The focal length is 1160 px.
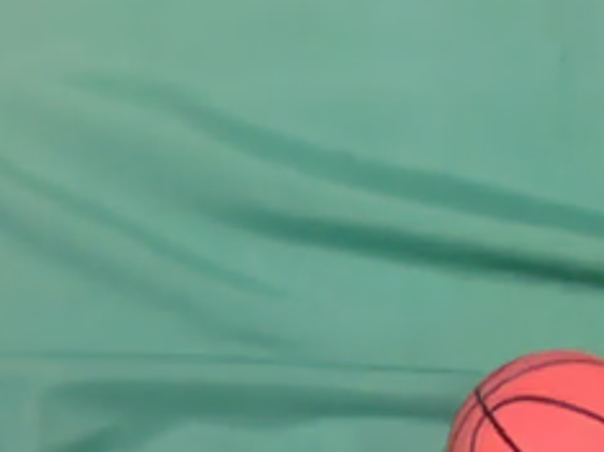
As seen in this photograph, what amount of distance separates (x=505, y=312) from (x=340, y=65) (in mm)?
90

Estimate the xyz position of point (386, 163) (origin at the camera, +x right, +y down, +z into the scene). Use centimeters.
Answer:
(2.5, -1.9, 34.9)

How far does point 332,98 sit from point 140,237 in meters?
0.07

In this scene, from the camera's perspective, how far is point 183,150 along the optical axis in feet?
1.15

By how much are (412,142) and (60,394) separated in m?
0.12

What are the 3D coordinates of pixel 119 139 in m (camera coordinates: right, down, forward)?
(-0.053, -0.025, 0.352)

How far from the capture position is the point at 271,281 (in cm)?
34.3

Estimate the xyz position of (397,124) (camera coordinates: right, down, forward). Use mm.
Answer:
(29, -31, 351)

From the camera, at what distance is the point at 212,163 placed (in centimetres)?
35.0

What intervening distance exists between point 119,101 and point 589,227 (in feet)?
0.48

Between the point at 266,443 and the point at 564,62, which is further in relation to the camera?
the point at 564,62

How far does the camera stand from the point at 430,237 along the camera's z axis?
34.4cm

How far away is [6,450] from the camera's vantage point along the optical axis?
1.075 feet

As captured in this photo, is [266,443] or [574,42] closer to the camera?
[266,443]

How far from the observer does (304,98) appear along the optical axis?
35.3 centimetres

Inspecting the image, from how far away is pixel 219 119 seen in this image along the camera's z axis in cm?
35.2

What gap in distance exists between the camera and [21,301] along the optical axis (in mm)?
343

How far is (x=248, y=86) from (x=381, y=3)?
0.160ft

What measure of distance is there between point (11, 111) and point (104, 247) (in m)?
0.05

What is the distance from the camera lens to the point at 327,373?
1.103 feet
